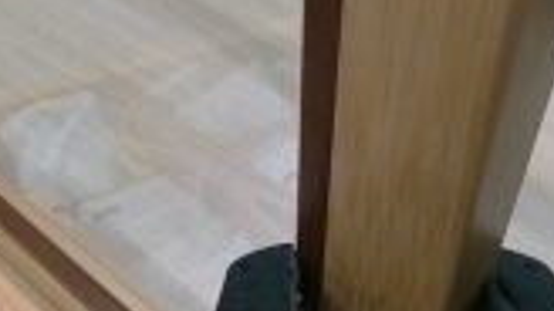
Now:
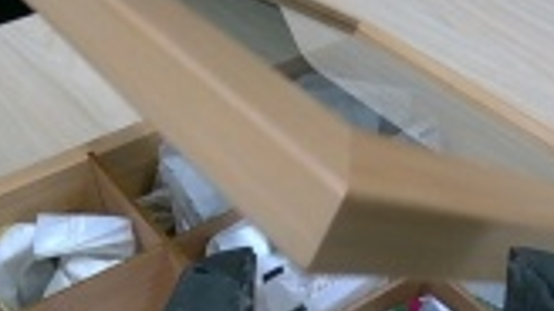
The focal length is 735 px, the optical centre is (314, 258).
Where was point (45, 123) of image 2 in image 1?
out of view
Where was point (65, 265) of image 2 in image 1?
out of view
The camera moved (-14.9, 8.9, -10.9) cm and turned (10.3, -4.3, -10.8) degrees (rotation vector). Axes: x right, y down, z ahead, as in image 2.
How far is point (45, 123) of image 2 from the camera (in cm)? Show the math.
Match in image 1: out of view, so can't triangulate
Depth ~ 46.5 cm
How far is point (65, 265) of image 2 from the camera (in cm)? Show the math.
Match in image 1: out of view, so can't triangulate
Depth ~ 30.0 cm
